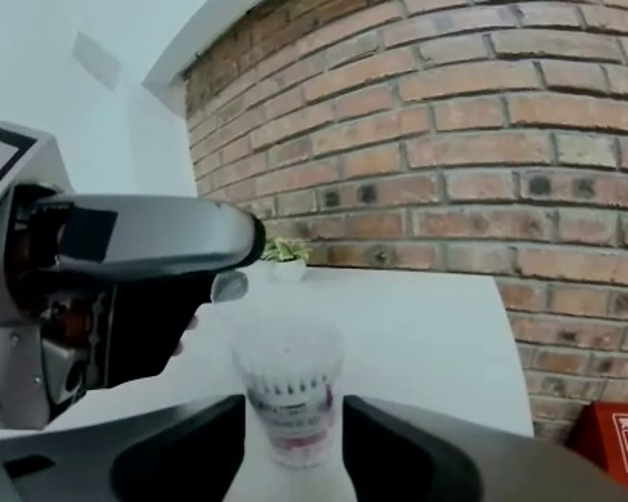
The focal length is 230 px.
Operator: Measure how far pixel (435, 399) and the container near (287, 390) are from each other. (Unit: metres)
Robot: approx 0.126 m
Operator: 0.05 m — is the container near (287, 390) closer than that to the camera?
Robot: no
Operator: Distance from pixel (329, 266) to pixel (335, 243)? (Unit: metres)
Robot: About 0.056 m, straight-line.
Operator: For this image, determine the depth of pixel (416, 272). (Unit: metres)
Robot: Around 0.406 m.
Operator: Distance from camera to pixel (329, 266): does it exceed 0.4 m?
Robot: yes
Operator: Which of pixel (108, 220) and pixel (389, 118) is at the greater distance from the camera?
Robot: Probably pixel (389, 118).
Operator: What's the camera depth reading for pixel (335, 243)? (Unit: metres)
Robot: I'd estimate 0.495 m.
Operator: What depth does the camera see pixel (361, 69) at? (Unit: metres)
Robot: I'd say 0.390 m.
